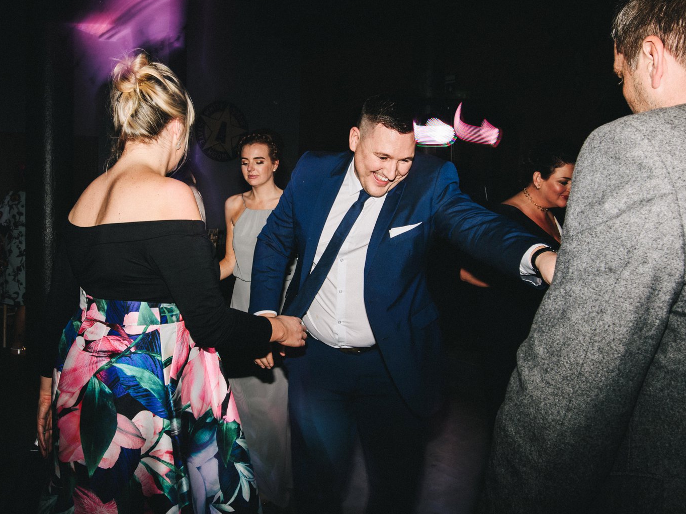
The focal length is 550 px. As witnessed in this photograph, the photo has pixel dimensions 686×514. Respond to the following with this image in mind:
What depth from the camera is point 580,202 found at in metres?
0.85

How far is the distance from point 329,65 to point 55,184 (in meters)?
5.29

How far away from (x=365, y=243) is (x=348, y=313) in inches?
10.1

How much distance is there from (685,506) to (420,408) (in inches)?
44.9

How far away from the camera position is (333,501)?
6.88ft

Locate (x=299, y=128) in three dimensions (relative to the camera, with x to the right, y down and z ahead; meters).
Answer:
(-0.68, -2.03, 8.63)

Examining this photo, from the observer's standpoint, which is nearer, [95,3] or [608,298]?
[608,298]

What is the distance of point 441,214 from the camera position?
1900 mm

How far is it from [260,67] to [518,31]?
3.95 metres

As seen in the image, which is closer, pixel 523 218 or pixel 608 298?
pixel 608 298

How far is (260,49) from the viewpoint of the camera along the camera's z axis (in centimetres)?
818

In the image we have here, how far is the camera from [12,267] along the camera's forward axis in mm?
4677

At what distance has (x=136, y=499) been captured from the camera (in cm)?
150

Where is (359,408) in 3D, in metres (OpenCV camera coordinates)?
(0.06, 0.56, 2.05)

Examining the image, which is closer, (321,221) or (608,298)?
(608,298)

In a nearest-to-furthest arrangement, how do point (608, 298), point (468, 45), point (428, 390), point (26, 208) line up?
point (608, 298), point (428, 390), point (26, 208), point (468, 45)

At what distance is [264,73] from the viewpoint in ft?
27.1

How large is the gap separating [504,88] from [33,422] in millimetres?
5325

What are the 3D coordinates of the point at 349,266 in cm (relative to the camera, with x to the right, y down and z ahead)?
(2, 3, 198)

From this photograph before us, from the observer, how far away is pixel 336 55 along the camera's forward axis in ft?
26.6

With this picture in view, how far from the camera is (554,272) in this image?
866 mm

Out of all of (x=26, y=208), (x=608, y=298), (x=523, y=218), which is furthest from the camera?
(x=26, y=208)

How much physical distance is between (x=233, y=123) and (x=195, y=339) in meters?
6.84
